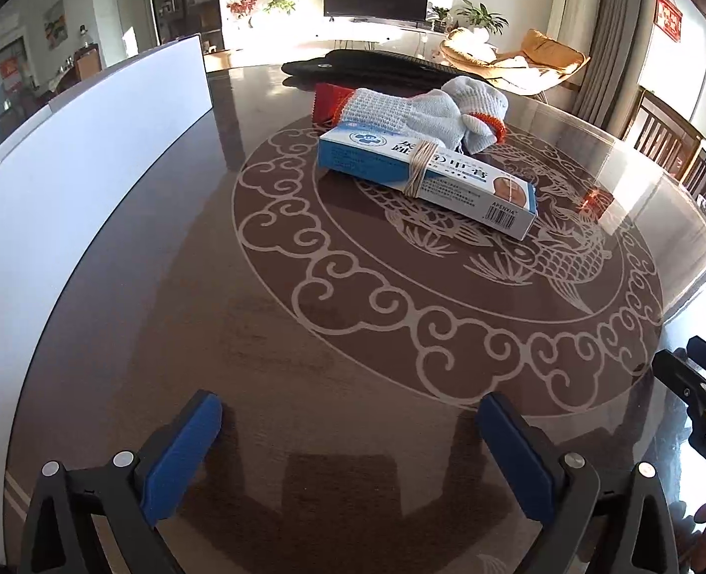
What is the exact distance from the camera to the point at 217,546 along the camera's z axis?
75 mm

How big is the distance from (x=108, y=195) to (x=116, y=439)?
0.180 m

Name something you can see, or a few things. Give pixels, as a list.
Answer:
- white-walled container (57, 170)

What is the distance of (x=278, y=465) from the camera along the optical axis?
9.7 centimetres

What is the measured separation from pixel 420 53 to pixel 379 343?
2.764 m

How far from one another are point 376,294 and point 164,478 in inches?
4.51

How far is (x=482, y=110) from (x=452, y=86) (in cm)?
4.3

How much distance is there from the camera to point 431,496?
91 mm

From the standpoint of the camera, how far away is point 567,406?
0.363 ft

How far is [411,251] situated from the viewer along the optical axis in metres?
0.160

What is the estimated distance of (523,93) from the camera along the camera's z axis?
1328mm

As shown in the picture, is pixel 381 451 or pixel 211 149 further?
pixel 211 149

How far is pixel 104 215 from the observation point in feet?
0.566

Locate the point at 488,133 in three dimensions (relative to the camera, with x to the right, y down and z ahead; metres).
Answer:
(0.103, -0.119, 0.198)

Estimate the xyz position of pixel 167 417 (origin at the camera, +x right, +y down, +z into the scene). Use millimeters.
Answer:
(-79, 54, 103)

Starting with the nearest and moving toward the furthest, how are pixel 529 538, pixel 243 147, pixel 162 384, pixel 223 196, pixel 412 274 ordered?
1. pixel 529 538
2. pixel 162 384
3. pixel 412 274
4. pixel 223 196
5. pixel 243 147

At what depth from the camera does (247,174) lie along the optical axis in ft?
0.660

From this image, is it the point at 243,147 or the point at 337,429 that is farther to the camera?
the point at 243,147
